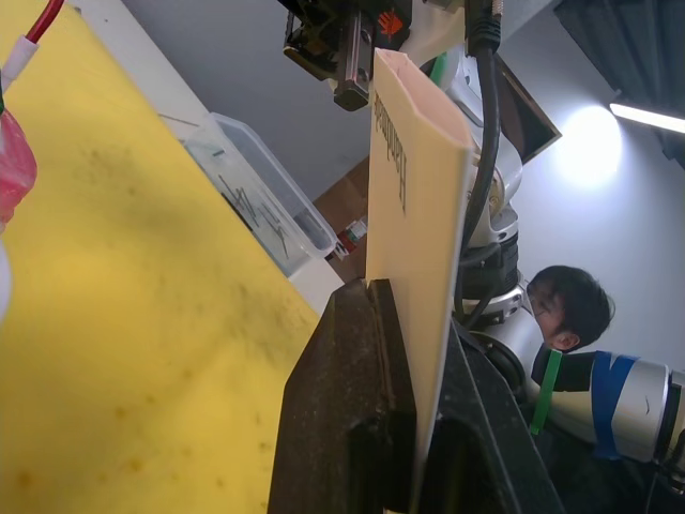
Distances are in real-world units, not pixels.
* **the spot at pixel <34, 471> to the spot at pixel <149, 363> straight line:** 7.7 centimeters
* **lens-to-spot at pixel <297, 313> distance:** 40.7 centimeters
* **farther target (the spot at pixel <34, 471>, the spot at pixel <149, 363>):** the spot at pixel <149, 363>
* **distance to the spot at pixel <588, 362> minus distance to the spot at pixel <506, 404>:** 26.0 centimeters
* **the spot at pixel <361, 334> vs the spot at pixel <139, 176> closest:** the spot at pixel <361, 334>
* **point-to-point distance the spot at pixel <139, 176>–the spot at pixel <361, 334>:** 31.8 centimeters
